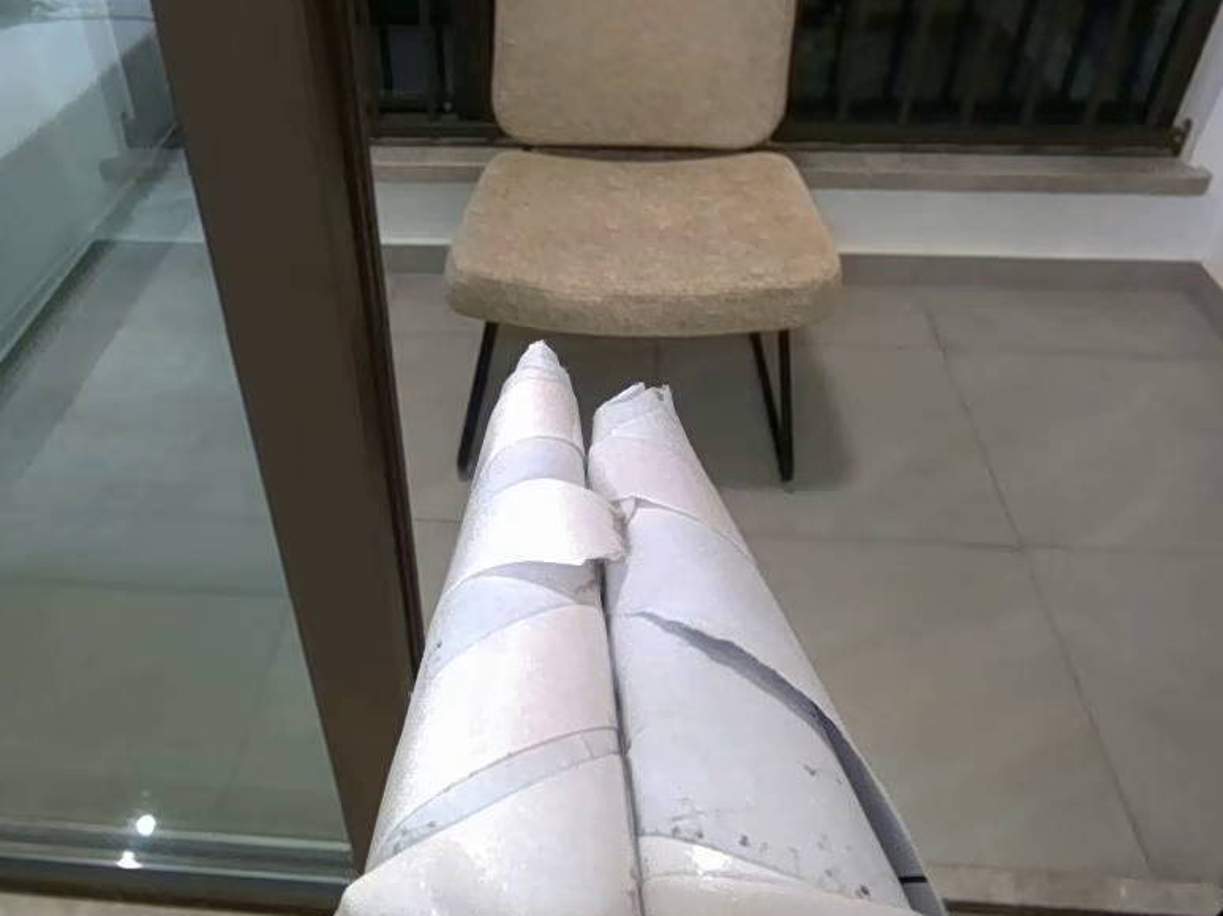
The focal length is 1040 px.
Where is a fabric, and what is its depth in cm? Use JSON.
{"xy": [623, 248], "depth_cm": 175.5}
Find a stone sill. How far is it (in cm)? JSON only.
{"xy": [841, 169], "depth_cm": 223.5}
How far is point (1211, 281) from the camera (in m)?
2.24
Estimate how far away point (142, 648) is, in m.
0.97
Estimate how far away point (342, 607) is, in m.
0.86
